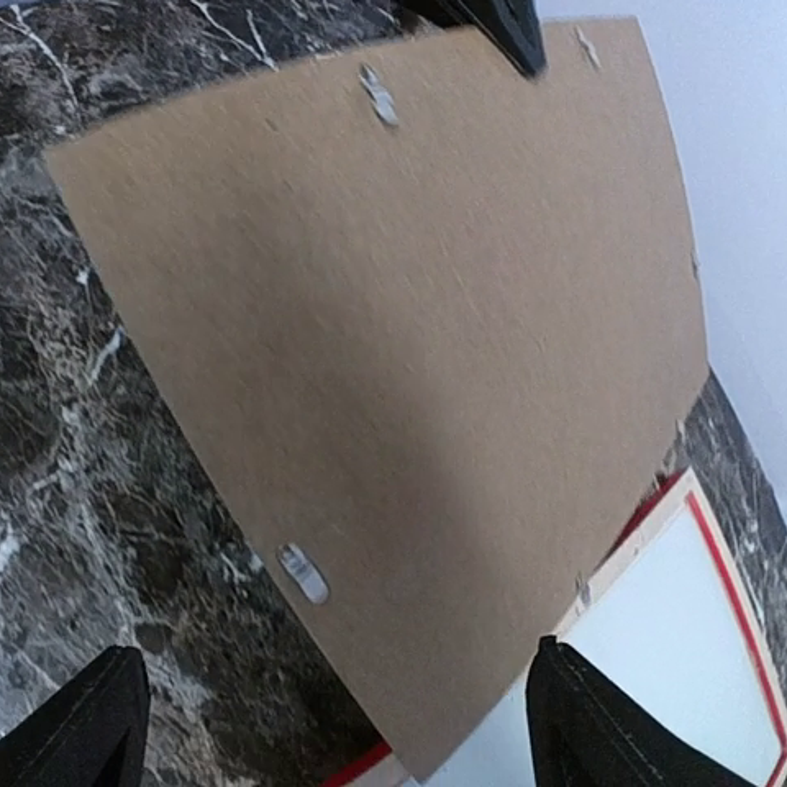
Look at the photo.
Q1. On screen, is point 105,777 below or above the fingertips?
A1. In the photo, point 105,777 is below the fingertips.

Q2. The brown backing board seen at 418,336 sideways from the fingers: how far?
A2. Measured left/right from the fingertips, the brown backing board seen at 418,336 sits 0.027m to the right.

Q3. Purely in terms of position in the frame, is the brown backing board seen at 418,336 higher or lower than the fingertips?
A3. In the frame, the brown backing board seen at 418,336 appears higher than the fingertips.

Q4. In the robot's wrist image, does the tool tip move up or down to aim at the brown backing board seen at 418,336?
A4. To aim directly at the brown backing board seen at 418,336, the end effector must shift, in its own camera frame, up.

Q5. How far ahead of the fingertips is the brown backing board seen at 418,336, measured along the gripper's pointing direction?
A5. For the fingertips to be even with the brown backing board seen at 418,336, the arm must advance 0.114m.

